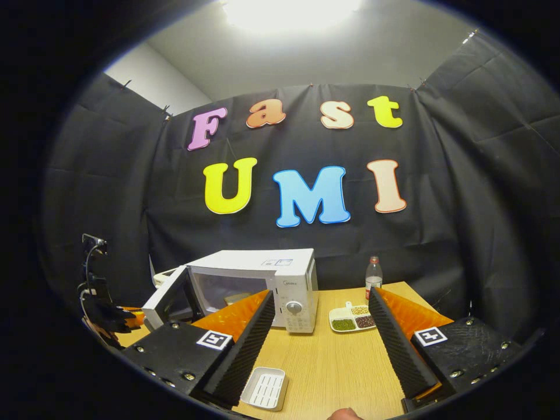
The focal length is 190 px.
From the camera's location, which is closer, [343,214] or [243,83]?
[343,214]

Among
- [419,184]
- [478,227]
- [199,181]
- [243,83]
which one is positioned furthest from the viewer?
[243,83]

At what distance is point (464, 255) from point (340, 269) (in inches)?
23.35

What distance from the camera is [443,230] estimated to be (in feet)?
1.988

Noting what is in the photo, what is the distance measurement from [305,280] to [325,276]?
41.2cm

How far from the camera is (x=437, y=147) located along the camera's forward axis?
63.8 centimetres

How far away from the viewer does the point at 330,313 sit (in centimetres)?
52.2

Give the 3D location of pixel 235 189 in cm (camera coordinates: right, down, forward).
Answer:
(-22.5, -11.4, 92.1)

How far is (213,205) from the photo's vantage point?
3.078 feet

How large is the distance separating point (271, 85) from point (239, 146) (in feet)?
5.699

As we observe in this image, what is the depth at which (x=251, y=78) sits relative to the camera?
5.850 feet

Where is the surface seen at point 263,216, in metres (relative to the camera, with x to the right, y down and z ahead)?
(-0.076, 0.035, 0.876)

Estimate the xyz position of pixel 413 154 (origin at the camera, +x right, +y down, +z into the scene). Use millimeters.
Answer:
(654, -331, 721)

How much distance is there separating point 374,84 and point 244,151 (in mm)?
947

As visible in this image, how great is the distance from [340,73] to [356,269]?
7.578 feet

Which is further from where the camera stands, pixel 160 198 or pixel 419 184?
pixel 160 198

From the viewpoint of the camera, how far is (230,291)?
54.8 centimetres

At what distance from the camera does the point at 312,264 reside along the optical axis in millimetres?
575

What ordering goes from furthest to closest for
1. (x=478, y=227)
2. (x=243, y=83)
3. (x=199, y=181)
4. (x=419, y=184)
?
(x=243, y=83) > (x=199, y=181) > (x=419, y=184) > (x=478, y=227)

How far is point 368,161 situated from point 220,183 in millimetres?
755

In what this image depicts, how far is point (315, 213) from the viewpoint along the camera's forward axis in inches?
32.46

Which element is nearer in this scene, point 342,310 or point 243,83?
point 342,310

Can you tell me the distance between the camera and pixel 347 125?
0.833m
